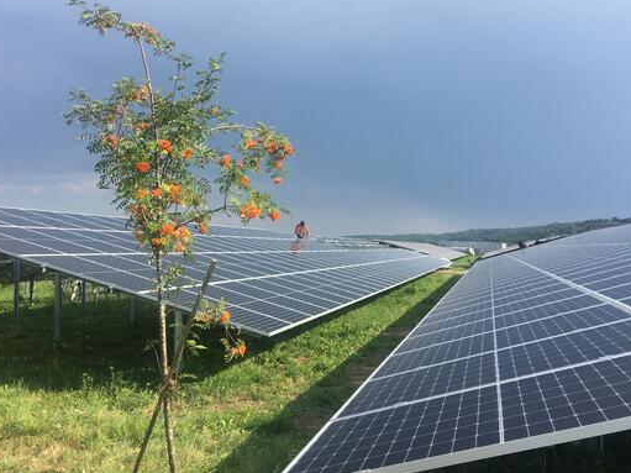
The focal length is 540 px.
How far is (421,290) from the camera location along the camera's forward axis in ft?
91.6

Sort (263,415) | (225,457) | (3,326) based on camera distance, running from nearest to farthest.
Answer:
(225,457)
(263,415)
(3,326)

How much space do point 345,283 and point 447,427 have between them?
49.3 feet

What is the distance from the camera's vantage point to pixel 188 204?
5.69m

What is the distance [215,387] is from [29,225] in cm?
922

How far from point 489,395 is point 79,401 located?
24.5 feet

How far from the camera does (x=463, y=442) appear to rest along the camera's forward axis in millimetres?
3893

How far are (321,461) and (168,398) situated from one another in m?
1.98

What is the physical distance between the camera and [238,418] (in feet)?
30.2

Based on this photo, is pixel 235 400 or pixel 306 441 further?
pixel 235 400

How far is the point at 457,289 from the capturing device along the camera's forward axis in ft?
59.0

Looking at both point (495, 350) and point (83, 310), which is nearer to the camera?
point (495, 350)

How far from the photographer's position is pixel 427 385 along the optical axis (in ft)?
19.1

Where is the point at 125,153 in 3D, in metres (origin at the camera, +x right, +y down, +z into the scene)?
(-1.95, -0.85, 5.46)

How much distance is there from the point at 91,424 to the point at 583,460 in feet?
22.7

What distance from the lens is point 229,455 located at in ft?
24.6

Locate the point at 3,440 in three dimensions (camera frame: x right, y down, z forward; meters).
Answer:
(-4.54, 2.95, 7.81)

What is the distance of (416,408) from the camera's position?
5.08 m

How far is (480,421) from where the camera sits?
420 cm

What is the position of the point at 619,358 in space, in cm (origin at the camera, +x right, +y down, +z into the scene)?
(257, 103, 469)

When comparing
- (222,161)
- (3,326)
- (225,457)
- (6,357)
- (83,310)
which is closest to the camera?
(222,161)

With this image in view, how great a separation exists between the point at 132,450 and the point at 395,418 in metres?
4.31

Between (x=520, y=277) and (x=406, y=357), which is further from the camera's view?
(x=520, y=277)
